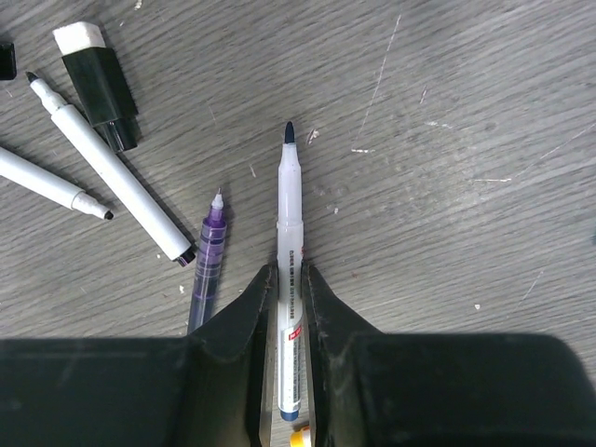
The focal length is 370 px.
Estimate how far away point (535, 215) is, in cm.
13.2
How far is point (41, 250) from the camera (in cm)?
15.8
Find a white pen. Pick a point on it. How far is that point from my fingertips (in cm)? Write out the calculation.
Where the fingertips would meet: at (287, 271), depth ≈ 14.9 cm
White pen: at (79, 132), depth ≈ 12.9 cm
Forward = object depth − fingertip depth = 12.9 − 14.9 = -2.0 cm
Right of the fingertips ≈ -7.4 cm
Down from the fingertips ≈ -5.2 cm
Distance = √(forward² + right² + down²) = √((-2.0)² + (-7.4)² + (-5.2)²) = 9.3 cm
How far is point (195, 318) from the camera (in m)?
0.153
